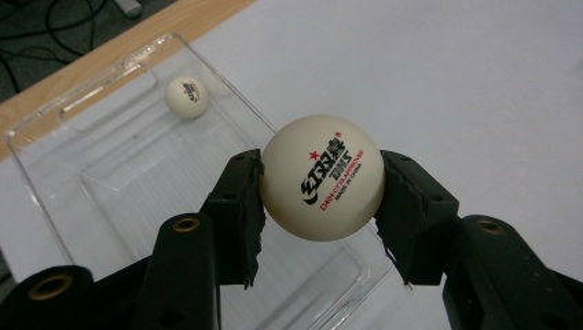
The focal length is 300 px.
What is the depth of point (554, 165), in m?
0.28
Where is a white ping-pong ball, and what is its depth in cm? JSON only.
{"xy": [187, 92], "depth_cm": 27.4}
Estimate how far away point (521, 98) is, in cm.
30.9
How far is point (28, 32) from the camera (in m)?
1.26
